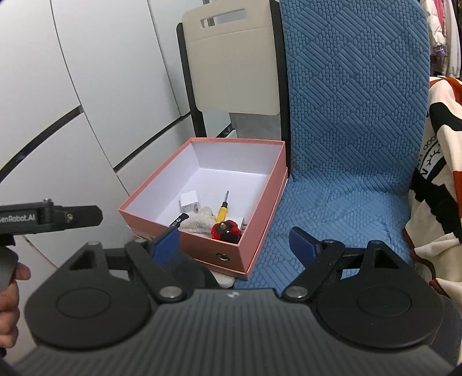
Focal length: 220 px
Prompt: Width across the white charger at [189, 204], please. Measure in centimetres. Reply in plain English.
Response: Approximately 5.2 centimetres.

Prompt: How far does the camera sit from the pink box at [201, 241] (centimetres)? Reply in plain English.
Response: Roughly 35.1 centimetres from the viewpoint.

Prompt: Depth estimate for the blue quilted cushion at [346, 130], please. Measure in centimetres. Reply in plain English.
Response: 46.1 centimetres from the camera.

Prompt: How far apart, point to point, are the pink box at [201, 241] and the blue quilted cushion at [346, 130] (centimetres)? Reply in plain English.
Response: Best guess: 41.1 centimetres.

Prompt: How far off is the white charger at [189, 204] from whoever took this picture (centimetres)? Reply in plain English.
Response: 55.4 centimetres, roughly.

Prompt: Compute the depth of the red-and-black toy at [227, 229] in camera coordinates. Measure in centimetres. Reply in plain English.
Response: The depth is 39.0 centimetres.

